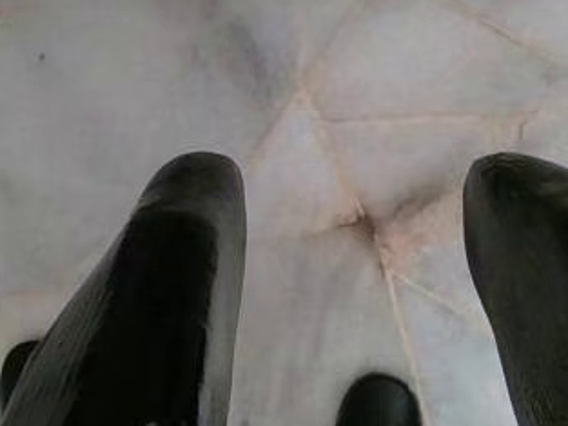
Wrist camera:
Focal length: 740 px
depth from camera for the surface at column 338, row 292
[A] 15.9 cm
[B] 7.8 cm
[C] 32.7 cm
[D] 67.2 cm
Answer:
D
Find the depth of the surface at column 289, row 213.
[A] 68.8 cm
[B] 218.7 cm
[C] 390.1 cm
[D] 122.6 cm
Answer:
A
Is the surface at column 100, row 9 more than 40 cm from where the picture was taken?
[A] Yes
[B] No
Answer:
A
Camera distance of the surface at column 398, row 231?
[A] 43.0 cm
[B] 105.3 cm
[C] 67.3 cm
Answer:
C
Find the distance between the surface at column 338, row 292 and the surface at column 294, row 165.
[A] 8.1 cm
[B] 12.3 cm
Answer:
B
